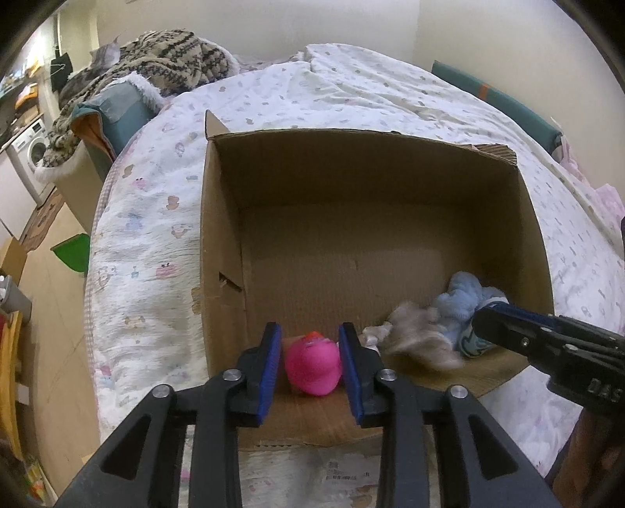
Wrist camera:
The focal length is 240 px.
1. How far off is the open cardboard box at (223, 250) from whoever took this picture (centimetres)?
About 15 centimetres
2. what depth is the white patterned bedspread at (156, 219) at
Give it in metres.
About 0.26 metres
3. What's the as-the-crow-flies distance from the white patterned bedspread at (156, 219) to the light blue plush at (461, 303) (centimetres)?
About 36 centimetres
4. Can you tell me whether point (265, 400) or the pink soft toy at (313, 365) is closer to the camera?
Point (265, 400)
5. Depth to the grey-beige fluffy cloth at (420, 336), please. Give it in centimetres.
About 19 centimetres
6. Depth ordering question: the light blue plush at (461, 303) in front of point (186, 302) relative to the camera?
Yes
